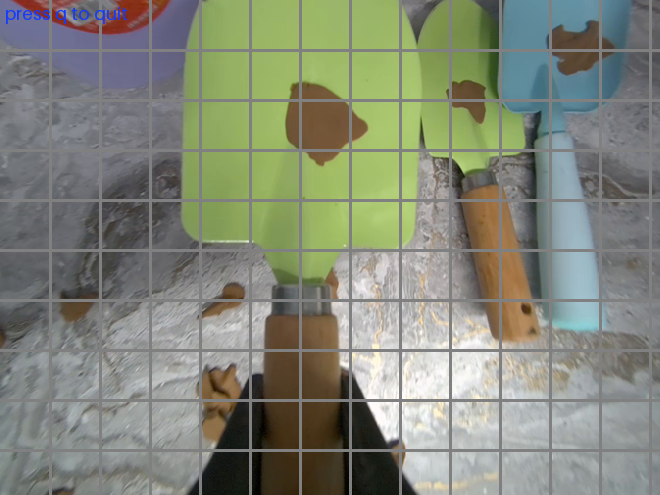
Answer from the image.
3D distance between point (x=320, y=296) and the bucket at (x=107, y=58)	17.2 cm
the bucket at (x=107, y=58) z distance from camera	14.5 cm
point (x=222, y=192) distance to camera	8.7 cm
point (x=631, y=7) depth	19.3 cm
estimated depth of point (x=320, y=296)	8.6 cm
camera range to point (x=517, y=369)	19.7 cm
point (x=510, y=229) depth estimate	17.3 cm
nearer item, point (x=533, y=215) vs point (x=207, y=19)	point (x=207, y=19)
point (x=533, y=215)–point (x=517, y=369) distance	9.1 cm
